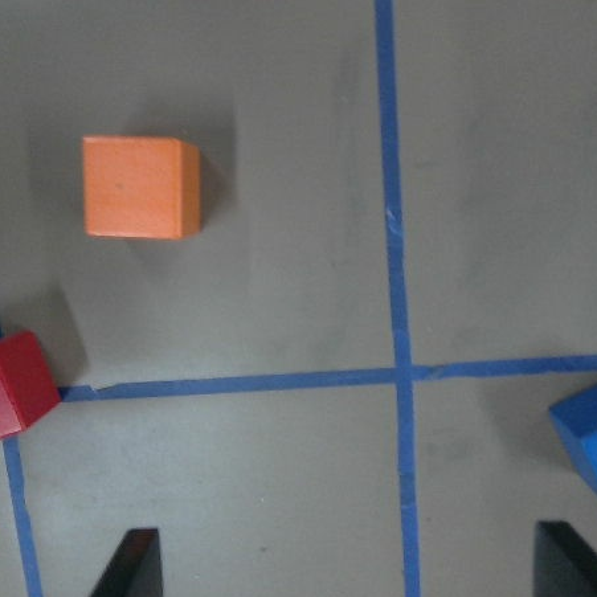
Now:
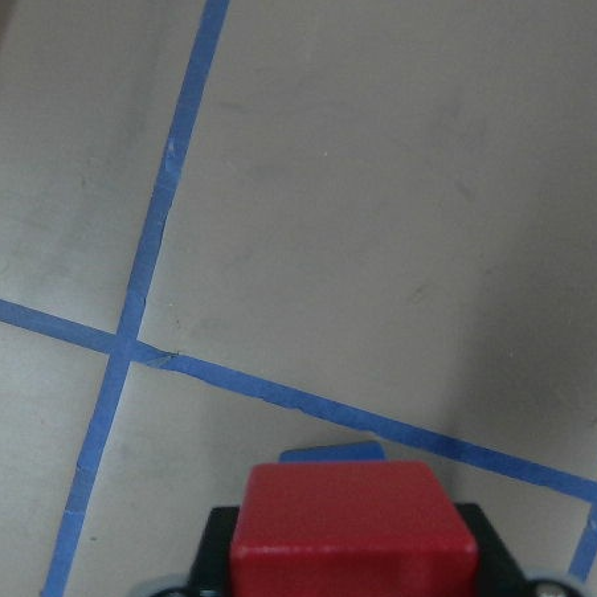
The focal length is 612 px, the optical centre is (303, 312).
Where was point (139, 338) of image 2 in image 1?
[413, 362]
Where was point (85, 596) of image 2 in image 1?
[435, 563]
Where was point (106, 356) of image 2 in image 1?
[393, 385]
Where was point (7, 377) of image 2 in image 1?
[325, 427]
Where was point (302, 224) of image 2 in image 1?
[508, 233]
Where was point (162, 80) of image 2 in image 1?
[366, 167]
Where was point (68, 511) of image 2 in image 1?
[402, 506]
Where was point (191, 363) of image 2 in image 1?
[458, 366]
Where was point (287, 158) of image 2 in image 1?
[481, 188]
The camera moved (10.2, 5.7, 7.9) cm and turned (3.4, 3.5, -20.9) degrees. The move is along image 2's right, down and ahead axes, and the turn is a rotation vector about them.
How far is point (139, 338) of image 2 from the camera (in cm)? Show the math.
In image 1: (413, 362)
Lens distortion: small
Without the rotation = (413, 362) rotated by (-3.4, -3.5, 20.9) degrees = (345, 427)
Disparity in x = 345 - 139 = 206 px
Pixels from centre = 345 - 303 = 42 px
Depth = (focal length * move right - pixels from centre * move ahead) / disparity = (612 * 10.2 - 42 * 7.9) / 206 = (6242.4 - 331.8) / 206 = 5910.6 / 206 = 28.7 cm
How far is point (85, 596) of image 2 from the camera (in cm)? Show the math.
In image 1: (435, 563)
Lens distortion: small
Without the rotation = (435, 563) rotated by (-3.4, -3.5, 20.9) degrees = (294, 629)
Disparity in x = 294 - 85 = 209 px
Pixels from centre = 294 - 303 = -9 px
Depth = (focal length * move right - pixels from centre * move ahead) / disparity = (612 * 10.2 - (-9) * 7.9) / 209 = (6242.4 - (-71.1)) / 209 = 6313.5 / 209 = 30.2 cm
